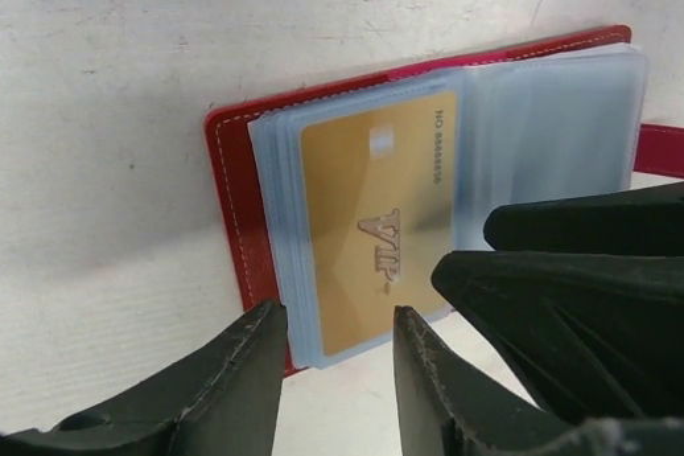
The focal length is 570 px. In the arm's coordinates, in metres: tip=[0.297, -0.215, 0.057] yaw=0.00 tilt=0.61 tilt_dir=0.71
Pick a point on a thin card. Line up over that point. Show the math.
Thin card: pixel (376, 153)
Where the gripper would land: (284, 251)
Offset right in the picture ≈ 0.030 m
Offset up in the picture ≈ 0.029 m
Picture right, in the arm's axes = (cos(yaw), sin(yaw)) = (cos(0.00), sin(0.00)) = (1.000, 0.000)
Picture up, in the arm's axes = (-sin(yaw), cos(yaw)) = (0.000, 1.000)
Move = offset right * picture right + offset up * picture up = 0.030 * (1.000, 0.000) + 0.029 * (0.000, 1.000) = (0.030, 0.029) m
Target = tip + move = (0.297, -0.215) + (0.030, 0.029) = (0.327, -0.186) m
Length of the move = sqrt(0.030^2 + 0.029^2) = 0.042 m
Lined up to begin with (within 0.02 m)? 0.042 >= 0.02, so no
